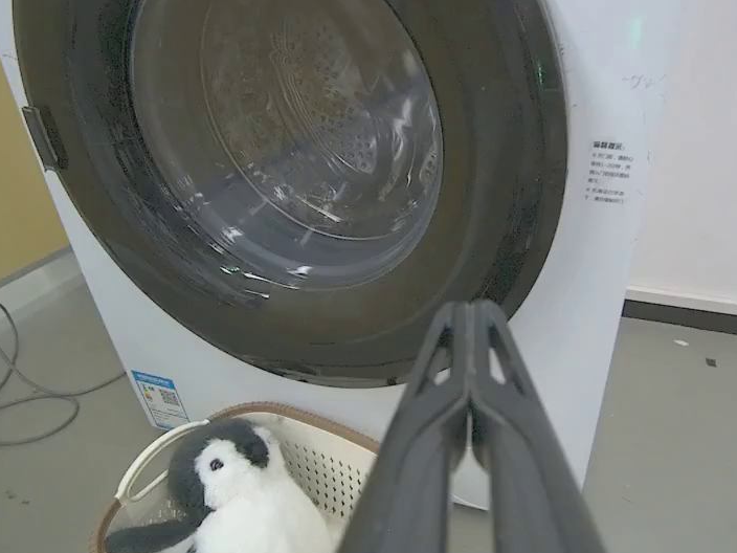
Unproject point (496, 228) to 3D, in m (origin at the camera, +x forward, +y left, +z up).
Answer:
(0.382, -0.097, 0.036)

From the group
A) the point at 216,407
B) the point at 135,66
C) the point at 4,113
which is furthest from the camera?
the point at 4,113

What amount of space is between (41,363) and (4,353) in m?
0.101

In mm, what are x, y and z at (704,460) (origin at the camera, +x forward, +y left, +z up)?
(659, -479, -266)

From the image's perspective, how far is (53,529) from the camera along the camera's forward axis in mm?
709

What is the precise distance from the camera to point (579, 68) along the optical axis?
33.0 cm

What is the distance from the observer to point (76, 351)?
105.3 cm

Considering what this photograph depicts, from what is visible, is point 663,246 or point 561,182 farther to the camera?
point 663,246

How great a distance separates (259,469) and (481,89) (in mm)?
434

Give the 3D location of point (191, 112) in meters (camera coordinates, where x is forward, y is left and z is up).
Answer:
(0.528, 0.166, 0.156)

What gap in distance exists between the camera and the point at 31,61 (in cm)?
49.4

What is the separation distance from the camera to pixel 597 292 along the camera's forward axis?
404 mm

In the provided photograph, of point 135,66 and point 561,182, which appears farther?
point 135,66

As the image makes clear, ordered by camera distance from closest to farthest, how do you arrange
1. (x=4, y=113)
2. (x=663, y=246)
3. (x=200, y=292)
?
(x=200, y=292), (x=663, y=246), (x=4, y=113)

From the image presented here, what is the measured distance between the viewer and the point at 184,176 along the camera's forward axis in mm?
556

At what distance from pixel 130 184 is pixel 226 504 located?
0.326 meters

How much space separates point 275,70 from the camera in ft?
1.568

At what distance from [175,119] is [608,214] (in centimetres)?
41.2

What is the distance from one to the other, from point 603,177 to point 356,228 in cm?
24.8

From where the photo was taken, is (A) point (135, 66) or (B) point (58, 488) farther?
(B) point (58, 488)

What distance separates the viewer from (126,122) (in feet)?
1.699

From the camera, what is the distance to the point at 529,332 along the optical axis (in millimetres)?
451

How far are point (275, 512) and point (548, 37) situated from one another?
49.1 centimetres
